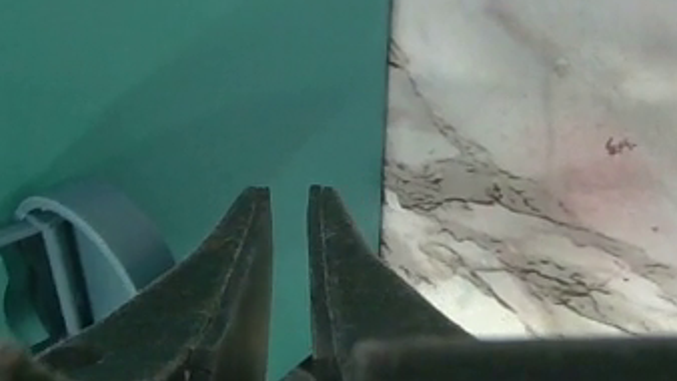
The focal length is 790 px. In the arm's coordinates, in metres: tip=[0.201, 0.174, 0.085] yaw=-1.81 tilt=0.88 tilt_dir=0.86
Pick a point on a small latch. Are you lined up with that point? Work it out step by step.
Small latch: at (79, 251)
Spot straight below the gripper: (514, 75)
Error right in the picture ≈ -0.018 m
Error up in the picture ≈ -0.002 m
Picture right, in the arm's axes = (cos(yaw), sin(yaw)) = (cos(-1.81), sin(-1.81)) = (-0.237, -0.972)
Picture up, in the arm's axes = (-sin(yaw), cos(yaw)) = (0.972, -0.237)
Move = error right · picture right + error up · picture up = -0.018 · (-0.237, -0.972) + (-0.002) · (0.972, -0.237) = (0.002, 0.018) m
Goal = tip + move = (0.201, 0.174) + (0.002, 0.018) = (0.203, 0.192) m
Distance to move = √(0.002² + 0.018²) = 0.018 m
Lined up (within 0.02 m)? 0.018 < 0.02, so yes
